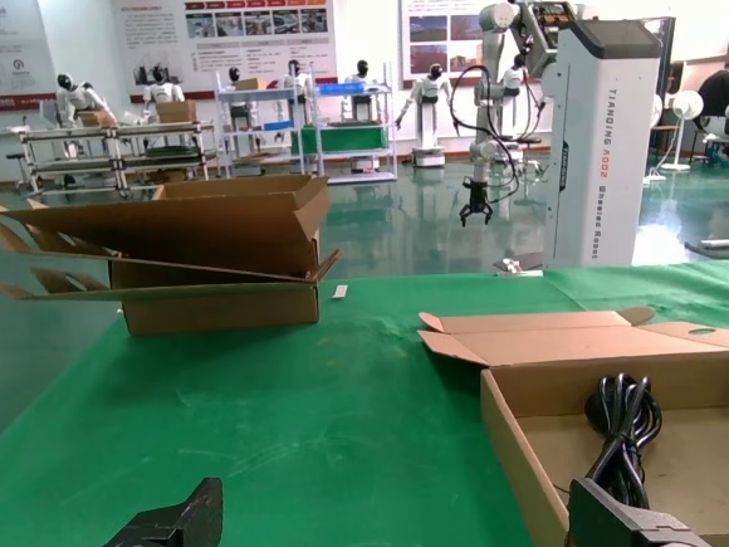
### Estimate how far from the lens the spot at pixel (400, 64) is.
5.9 m

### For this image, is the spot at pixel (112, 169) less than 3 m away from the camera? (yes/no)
No

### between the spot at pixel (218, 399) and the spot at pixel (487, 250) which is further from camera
The spot at pixel (487, 250)

